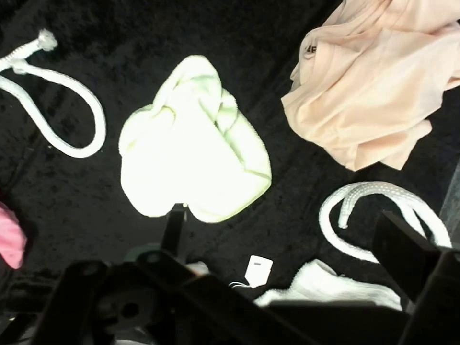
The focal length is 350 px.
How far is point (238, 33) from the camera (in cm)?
41.9
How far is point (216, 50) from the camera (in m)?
0.428
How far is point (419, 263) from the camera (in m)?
0.126
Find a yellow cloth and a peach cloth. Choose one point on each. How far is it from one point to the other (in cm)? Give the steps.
Yellow cloth: at (194, 148), depth ≈ 42.0 cm
Peach cloth: at (381, 91), depth ≈ 35.5 cm
Offset in the image plane ≈ 20.0 cm
Depth offset = 42.0 - 35.5 = 6.5 cm
Total distance = √(offset in the image plane² + depth offset²) = √(20.0² + 6.5²) = 21.0 cm
